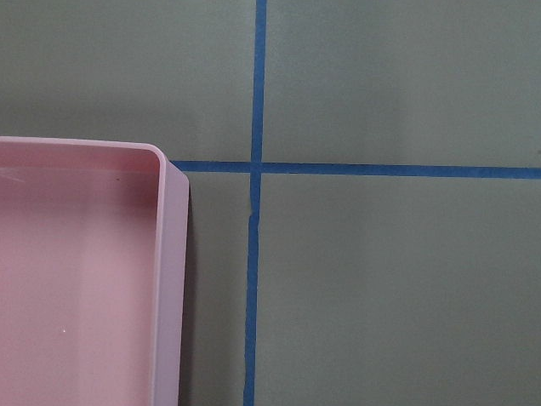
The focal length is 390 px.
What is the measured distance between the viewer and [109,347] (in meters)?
0.372

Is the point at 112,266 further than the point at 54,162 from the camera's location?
Yes

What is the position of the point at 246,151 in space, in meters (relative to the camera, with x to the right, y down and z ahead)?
(-0.023, -0.049, 0.376)

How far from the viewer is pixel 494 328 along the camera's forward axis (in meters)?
0.364

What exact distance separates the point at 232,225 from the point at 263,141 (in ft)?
0.279

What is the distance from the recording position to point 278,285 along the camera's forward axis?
372 millimetres

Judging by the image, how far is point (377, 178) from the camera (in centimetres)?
37.1

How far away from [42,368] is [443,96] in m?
0.459

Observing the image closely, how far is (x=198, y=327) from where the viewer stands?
0.373 m

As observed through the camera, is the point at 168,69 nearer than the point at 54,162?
No

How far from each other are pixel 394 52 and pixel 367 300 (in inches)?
9.32

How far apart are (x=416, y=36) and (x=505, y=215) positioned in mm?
189

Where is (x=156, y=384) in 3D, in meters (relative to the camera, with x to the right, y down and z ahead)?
(-0.080, 0.127, 0.277)

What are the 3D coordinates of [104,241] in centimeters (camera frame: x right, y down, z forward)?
(-15.9, 3.7, 37.6)

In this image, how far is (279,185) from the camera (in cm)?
37.4

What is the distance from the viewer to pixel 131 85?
1.253ft

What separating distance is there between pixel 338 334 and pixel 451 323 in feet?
0.346

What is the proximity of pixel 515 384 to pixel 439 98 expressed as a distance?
0.275 meters

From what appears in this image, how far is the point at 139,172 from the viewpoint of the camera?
1.232 ft

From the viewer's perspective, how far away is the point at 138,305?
37.3cm
